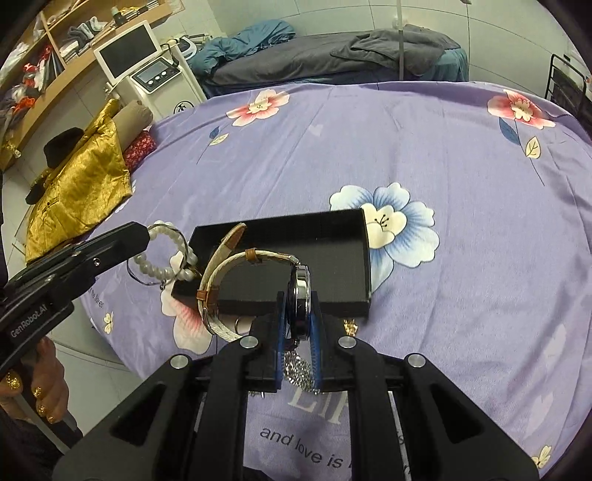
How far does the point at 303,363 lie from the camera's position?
18.7cm

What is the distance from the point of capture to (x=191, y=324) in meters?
0.237

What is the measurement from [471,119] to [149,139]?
810 mm

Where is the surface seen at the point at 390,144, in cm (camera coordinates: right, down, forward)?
(14.6, -14.5, 30.3)

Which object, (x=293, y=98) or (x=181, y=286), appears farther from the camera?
(x=293, y=98)

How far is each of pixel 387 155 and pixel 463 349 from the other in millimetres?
268

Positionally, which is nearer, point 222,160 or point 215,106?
point 222,160

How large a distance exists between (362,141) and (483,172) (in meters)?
0.194

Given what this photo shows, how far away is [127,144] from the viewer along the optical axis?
49.1 centimetres

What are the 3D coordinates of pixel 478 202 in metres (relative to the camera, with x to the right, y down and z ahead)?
(0.219, -0.045, 0.205)

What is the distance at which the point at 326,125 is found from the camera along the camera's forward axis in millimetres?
380

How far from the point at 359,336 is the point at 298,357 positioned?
0.060 m

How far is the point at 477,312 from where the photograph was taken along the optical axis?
0.150 meters

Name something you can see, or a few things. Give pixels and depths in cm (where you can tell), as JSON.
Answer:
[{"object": "black open box", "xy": [325, 255], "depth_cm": 24.3}, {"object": "silver chain", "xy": [296, 370]}, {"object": "cream strap", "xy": [218, 274], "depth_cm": 11.7}, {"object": "gold garment", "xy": [74, 185]}, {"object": "watch", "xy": [301, 296], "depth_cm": 10.3}]

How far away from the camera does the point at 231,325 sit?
226 millimetres

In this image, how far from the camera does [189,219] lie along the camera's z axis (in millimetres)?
342

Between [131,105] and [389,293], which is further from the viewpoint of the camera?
[131,105]

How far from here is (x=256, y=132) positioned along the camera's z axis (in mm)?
437
